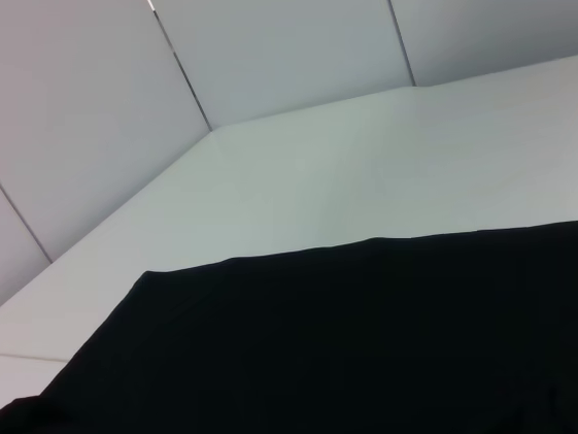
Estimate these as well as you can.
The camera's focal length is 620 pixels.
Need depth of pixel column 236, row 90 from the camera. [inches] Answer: Approx. 43.5 inches.
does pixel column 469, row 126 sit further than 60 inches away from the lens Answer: No.
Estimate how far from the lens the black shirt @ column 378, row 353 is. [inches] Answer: Approx. 17.6 inches.
